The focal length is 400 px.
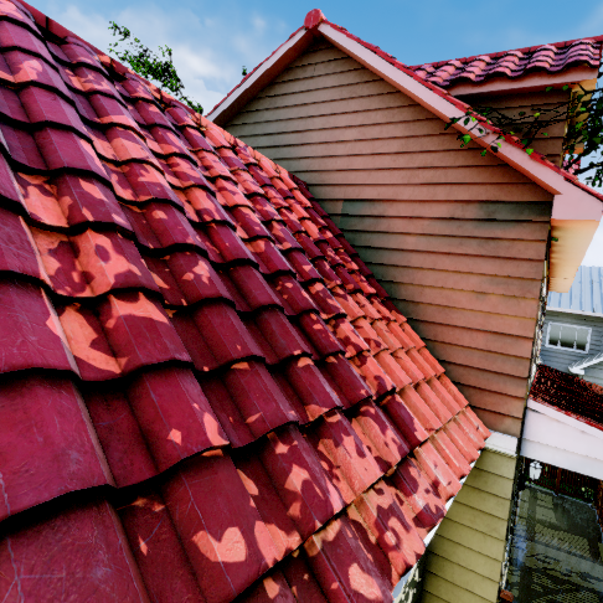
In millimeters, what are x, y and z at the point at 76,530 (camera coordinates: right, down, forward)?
(-615, 626, 1153)

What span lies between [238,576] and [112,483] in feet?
1.73

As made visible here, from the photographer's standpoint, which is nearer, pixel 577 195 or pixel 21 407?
pixel 21 407

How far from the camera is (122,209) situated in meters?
2.46

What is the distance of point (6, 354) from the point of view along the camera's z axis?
4.31 ft

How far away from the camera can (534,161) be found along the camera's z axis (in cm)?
474

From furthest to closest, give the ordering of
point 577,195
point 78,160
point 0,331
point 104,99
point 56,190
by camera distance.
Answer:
point 577,195 → point 104,99 → point 78,160 → point 56,190 → point 0,331

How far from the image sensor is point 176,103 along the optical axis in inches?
176

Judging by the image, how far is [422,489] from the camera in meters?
2.72

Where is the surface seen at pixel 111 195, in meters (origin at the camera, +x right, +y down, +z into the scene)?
(-1.10, -0.62, 2.34)

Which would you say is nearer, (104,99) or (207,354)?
(207,354)

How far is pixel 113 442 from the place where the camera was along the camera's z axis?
1.48 meters

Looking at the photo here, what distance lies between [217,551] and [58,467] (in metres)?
0.60

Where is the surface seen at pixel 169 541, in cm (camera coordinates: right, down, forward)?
(-44, 81, 140)

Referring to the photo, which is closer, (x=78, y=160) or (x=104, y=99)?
(x=78, y=160)

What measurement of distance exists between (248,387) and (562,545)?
979cm

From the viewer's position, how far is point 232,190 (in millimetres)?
3864

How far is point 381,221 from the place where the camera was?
6.07m

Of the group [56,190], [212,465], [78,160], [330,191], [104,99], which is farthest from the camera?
[330,191]

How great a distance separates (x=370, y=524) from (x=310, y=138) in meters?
6.24

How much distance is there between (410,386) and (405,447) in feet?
3.50

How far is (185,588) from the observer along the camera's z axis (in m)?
1.33

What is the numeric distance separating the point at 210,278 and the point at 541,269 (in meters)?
4.33
